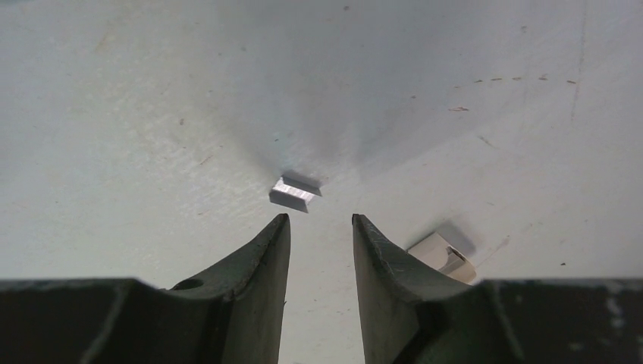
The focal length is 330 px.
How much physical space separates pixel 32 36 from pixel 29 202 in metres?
0.069

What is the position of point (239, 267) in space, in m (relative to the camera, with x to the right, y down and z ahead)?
(-0.022, 0.022, 0.086)

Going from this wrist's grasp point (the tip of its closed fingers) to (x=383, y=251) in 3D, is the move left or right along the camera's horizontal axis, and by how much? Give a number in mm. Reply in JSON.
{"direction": "right", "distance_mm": 20}

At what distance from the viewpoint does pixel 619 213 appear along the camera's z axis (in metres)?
0.272

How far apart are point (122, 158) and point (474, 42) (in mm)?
147

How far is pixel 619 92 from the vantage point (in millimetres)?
174

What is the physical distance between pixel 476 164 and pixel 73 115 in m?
0.187

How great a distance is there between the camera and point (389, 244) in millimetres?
104

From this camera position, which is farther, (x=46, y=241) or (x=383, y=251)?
(x=46, y=241)

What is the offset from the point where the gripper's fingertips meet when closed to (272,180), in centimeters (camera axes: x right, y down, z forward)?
(-2.2, -1.9, 0.2)

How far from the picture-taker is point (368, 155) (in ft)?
0.513

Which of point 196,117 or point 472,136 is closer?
point 196,117

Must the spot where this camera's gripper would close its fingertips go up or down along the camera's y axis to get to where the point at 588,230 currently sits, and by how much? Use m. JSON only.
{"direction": "down", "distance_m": 0.023}

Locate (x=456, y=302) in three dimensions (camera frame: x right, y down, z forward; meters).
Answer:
(0.016, 0.015, 0.040)

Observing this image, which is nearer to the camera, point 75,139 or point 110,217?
point 75,139

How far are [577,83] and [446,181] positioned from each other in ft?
0.259

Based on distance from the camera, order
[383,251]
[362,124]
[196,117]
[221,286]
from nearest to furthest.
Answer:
[221,286] → [383,251] → [196,117] → [362,124]

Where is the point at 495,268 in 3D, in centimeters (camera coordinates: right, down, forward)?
(15.0, 7.5, 28.2)

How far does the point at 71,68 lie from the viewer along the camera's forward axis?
0.331 ft

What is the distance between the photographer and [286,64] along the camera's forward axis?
11.8cm

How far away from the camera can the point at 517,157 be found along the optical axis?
0.187m

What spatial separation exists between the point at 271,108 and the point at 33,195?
99mm

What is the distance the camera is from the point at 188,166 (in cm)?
13.5

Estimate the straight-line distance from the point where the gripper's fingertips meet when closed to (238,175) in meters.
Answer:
0.042

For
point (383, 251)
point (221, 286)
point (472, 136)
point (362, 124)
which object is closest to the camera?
point (221, 286)

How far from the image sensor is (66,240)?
14.4 centimetres

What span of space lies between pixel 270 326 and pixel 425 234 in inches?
5.82
